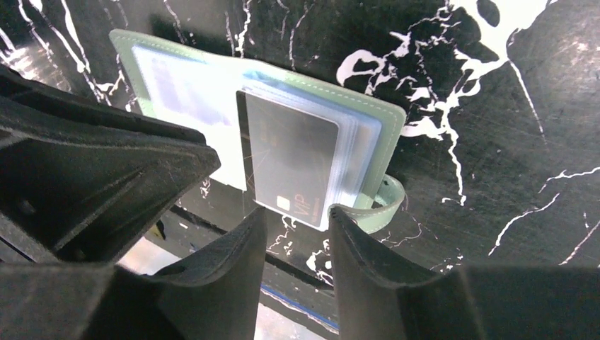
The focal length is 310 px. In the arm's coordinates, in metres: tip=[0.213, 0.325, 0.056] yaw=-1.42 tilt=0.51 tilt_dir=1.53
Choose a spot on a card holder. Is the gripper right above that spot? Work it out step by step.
Card holder: pixel (252, 104)
Spot straight below the gripper: (321, 175)
Gap right in the image ≈ -0.040 m
Gap up in the image ≈ 0.033 m
Image right, in the arm's axes = (cos(yaw), sin(yaw)) = (cos(-1.42), sin(-1.42)) = (0.150, -0.989)
Image up, in the arm's axes = (-sin(yaw), cos(yaw)) = (0.989, 0.150)
Move = gap right × image right + gap up × image up = -0.040 × (0.150, -0.989) + 0.033 × (0.989, 0.150) = (0.027, 0.045) m
New position = tip + move = (0.213, 0.325) + (0.027, 0.045) = (0.240, 0.370) m
Distance to move = √(0.027² + 0.045²) = 0.052 m
Lined up (within 0.02 m)? 0.052 ≥ 0.02, so no
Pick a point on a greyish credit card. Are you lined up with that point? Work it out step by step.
Greyish credit card: pixel (288, 137)
Spot straight below the gripper: (321, 175)
Gap right in the image ≈ -0.020 m
Gap up in the image ≈ 0.018 m
Image right, in the arm's axes = (cos(yaw), sin(yaw)) = (cos(-1.42), sin(-1.42)) = (0.150, -0.989)
Image up, in the arm's axes = (-sin(yaw), cos(yaw)) = (0.989, 0.150)
Move = gap right × image right + gap up × image up = -0.020 × (0.150, -0.989) + 0.018 × (0.989, 0.150) = (0.015, 0.022) m
New position = tip + move = (0.213, 0.325) + (0.015, 0.022) = (0.228, 0.347) m
Distance to move = √(0.015² + 0.022²) = 0.027 m
Lined up (within 0.02 m)? 0.027 ≥ 0.02, so no
